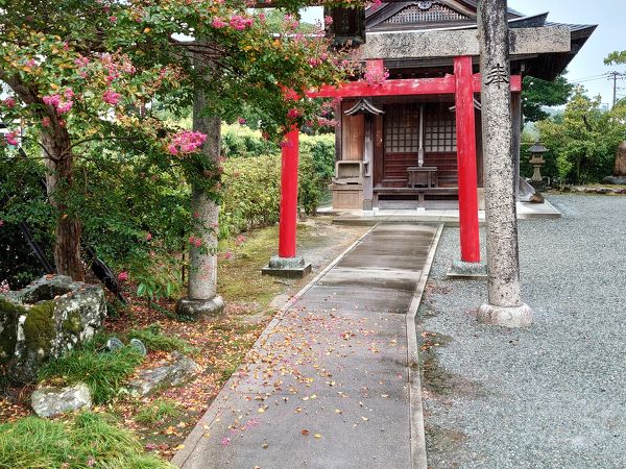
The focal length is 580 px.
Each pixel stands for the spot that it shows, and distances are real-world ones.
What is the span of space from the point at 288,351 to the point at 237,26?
114 inches

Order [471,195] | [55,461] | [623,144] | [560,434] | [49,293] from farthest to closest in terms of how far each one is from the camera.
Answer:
[623,144] > [471,195] > [49,293] > [560,434] > [55,461]

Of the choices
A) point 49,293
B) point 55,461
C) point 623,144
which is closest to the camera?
point 55,461

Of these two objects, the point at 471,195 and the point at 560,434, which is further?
the point at 471,195

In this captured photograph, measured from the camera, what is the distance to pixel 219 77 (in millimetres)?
5444

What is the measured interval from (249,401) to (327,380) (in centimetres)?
72

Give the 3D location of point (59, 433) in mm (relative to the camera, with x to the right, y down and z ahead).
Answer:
(-1443, 1133, 3266)

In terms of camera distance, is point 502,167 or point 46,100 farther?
point 502,167

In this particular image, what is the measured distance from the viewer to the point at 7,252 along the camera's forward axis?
5.99 metres

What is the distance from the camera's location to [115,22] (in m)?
4.19

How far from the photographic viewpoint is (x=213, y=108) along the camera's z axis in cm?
500

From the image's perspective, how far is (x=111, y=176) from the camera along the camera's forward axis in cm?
547

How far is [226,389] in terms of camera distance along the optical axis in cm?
452

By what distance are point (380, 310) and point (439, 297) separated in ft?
4.27

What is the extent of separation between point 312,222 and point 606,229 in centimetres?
720

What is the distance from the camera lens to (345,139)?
17840 mm

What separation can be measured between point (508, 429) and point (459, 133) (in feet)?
18.3

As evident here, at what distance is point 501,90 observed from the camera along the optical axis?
20.7 feet

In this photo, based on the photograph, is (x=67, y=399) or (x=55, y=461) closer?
(x=55, y=461)

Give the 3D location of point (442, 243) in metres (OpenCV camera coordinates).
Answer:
(2.77, 0.19, 12.30)

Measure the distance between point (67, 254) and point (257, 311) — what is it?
2.38m

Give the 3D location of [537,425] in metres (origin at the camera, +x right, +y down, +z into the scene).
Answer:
(1.58, 1.35, 4.06)

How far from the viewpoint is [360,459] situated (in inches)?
138
